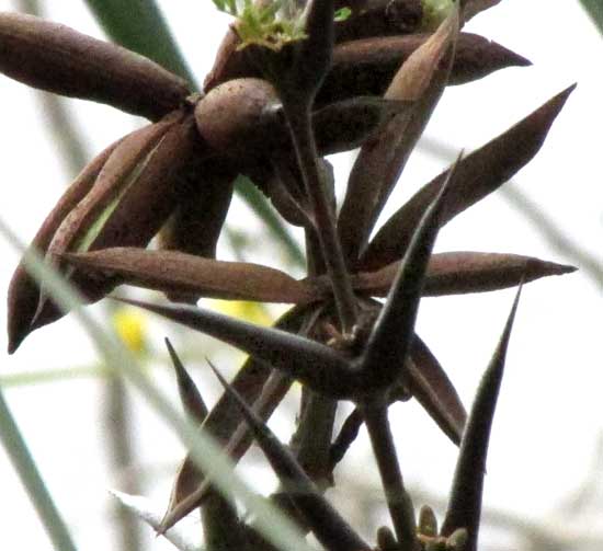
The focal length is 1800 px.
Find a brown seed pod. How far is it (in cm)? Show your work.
Location: (123, 203)
Opposite edges: (31, 330), (189, 117)
Apparent size = √((189 - 31)² + (330 - 117)²) = 265 px
Physical size ≈ 4.2 cm
Depth = focal length · physical size / apparent size = 1800 · 4.2 / 265 = 28.5 cm
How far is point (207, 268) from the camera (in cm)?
26.8
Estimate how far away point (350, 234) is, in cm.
27.6
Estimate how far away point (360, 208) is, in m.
0.275
